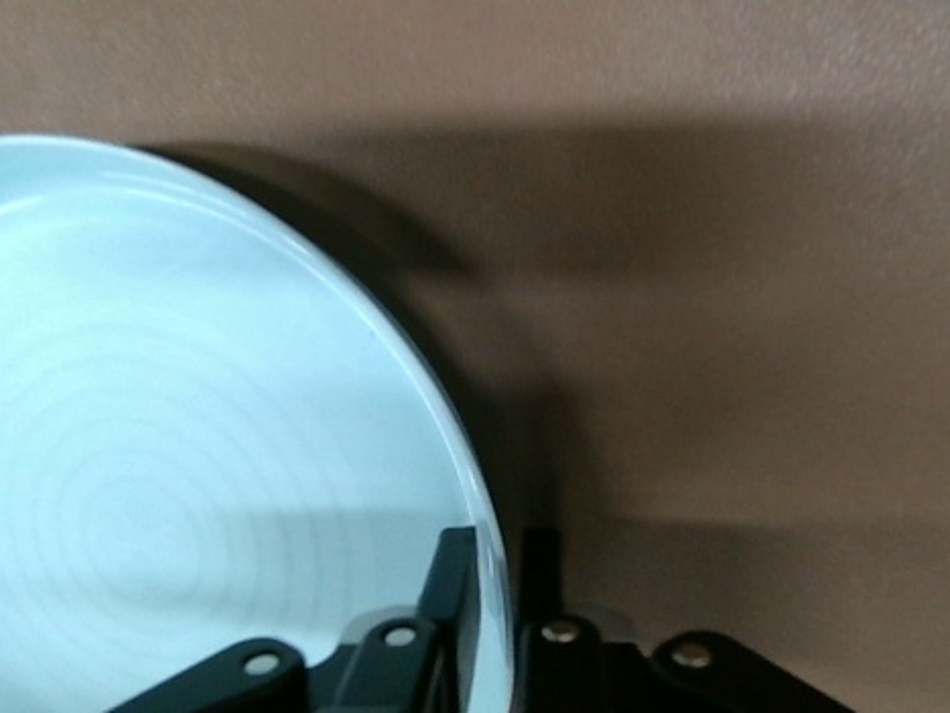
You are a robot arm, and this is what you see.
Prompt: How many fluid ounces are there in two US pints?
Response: 32 fluid ounces

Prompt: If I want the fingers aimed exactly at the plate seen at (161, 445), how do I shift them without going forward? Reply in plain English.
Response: Needs 0.077 m to the left and 0.023 m up to point at the plate seen at (161, 445).

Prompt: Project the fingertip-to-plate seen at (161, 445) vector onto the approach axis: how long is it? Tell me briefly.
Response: Estimated 0.015 m.

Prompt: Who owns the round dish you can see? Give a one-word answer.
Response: Unknown

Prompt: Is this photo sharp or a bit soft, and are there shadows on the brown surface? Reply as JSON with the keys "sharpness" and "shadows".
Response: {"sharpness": "a bit soft", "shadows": true}

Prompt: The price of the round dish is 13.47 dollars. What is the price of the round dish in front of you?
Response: 13.47 dollars

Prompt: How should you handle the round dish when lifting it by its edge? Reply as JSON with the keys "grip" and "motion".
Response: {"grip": "firm but gentle, with one finger on each side of the rim", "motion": "lift slowly and keep it as level as possible"}

